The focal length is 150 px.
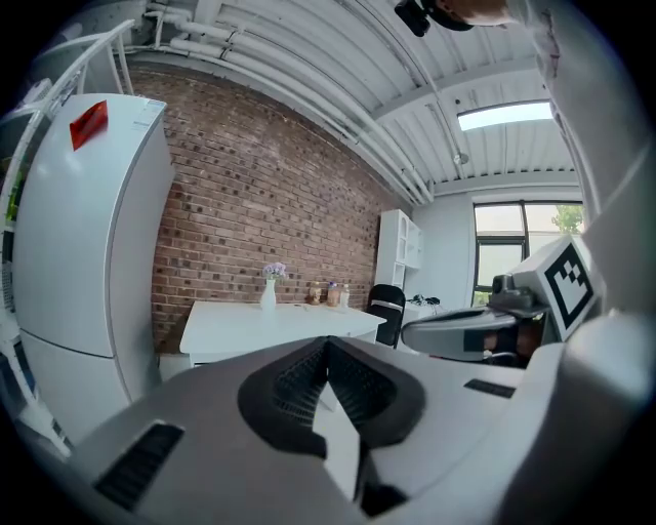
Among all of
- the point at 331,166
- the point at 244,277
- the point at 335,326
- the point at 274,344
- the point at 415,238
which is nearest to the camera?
the point at 274,344

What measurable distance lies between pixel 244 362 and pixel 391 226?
2008 mm

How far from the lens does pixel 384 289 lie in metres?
1.679

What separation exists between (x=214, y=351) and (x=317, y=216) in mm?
1232

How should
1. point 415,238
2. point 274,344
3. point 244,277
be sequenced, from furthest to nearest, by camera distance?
point 415,238, point 244,277, point 274,344

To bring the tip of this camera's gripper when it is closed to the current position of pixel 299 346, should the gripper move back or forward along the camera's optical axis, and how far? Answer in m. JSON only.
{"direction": "back", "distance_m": 0.019}

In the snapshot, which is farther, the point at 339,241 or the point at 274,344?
the point at 339,241

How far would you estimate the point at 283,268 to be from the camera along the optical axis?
98.5 centimetres

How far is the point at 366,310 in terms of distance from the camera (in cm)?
185.7

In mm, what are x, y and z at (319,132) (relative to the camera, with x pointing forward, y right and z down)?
(1345, -83, -1338)

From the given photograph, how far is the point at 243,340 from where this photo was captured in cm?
52.4

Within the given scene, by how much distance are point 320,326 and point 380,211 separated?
1.791 metres

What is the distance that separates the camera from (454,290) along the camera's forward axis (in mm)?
2063

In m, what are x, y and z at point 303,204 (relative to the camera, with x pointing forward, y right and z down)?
(1.284, -0.201, -0.486)

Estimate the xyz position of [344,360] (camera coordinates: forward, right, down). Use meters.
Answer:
(0.084, 0.011, 0.060)

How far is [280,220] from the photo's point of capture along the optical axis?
1.159 meters

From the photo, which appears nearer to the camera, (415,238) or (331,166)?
(331,166)

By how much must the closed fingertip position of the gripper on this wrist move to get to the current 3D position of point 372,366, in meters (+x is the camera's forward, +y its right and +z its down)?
(-0.047, 0.013, -0.003)

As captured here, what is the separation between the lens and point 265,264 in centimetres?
110.2

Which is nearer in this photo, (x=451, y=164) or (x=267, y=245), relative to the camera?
(x=267, y=245)

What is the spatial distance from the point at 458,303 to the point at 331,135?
9.682 feet

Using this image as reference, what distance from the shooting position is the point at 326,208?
1.439 meters

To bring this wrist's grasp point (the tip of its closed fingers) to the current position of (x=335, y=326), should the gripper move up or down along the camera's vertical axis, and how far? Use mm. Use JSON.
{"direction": "down", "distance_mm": 335}

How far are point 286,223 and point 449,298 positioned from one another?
8.637 ft

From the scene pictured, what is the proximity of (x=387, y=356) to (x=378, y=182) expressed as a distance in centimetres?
239.7

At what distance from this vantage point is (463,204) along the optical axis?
7.013 feet

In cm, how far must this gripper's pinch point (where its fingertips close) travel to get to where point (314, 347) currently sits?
2.5
